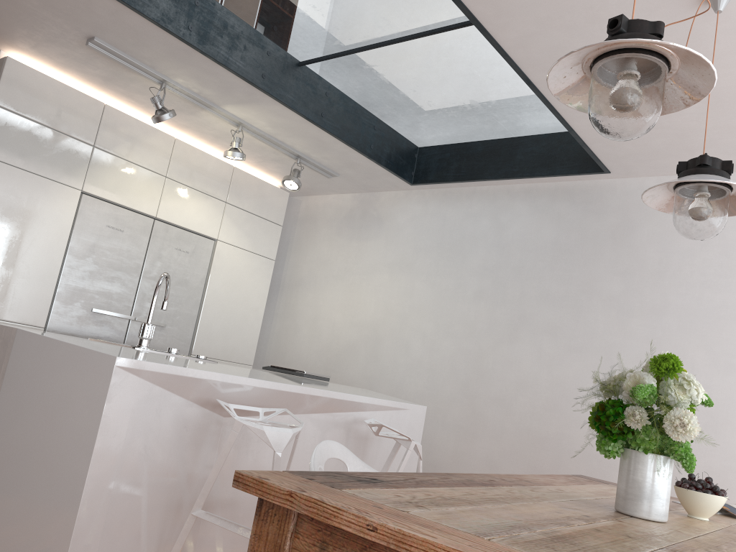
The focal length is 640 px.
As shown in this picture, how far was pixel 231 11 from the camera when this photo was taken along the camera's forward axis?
3.53 meters

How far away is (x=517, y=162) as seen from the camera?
4404mm

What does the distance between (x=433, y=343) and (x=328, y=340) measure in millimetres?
1010

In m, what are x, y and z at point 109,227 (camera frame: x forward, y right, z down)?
(4.34, -1.76, -0.33)

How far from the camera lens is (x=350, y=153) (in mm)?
4532

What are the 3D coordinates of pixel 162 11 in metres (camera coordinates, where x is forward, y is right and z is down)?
(3.21, -1.03, -1.33)

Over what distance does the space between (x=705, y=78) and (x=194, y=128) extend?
3.81 metres

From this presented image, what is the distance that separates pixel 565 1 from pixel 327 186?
3188 mm

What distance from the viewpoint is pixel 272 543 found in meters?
1.19

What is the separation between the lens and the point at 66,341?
2.49 m

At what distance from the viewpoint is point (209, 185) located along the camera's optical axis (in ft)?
16.2

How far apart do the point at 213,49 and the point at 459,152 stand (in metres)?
2.01

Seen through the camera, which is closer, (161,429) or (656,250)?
(161,429)

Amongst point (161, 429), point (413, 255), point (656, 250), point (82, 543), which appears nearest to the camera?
point (82, 543)

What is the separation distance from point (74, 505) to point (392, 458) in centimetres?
166

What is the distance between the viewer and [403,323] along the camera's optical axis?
15.9ft

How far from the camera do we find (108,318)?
14.3ft

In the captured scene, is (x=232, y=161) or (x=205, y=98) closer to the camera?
(x=205, y=98)

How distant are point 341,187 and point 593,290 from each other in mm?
2303

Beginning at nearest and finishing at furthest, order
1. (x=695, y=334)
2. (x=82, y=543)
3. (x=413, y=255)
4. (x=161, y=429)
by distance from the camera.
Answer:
1. (x=82, y=543)
2. (x=161, y=429)
3. (x=695, y=334)
4. (x=413, y=255)

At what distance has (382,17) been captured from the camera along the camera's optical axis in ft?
10.9

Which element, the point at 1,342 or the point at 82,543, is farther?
the point at 1,342

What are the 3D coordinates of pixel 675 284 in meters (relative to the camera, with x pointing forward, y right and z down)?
(3.71, 1.79, 0.05)
